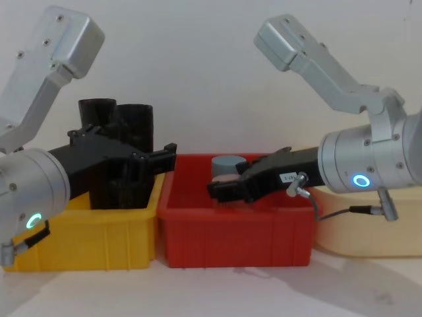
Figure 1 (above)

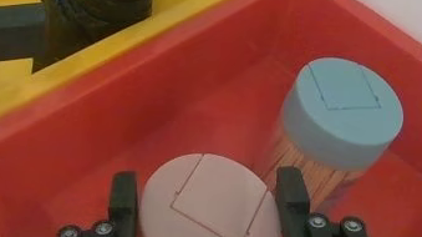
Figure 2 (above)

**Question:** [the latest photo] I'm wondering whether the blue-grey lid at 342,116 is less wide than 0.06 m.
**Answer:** yep

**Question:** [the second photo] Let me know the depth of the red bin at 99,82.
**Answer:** approx. 0.206 m

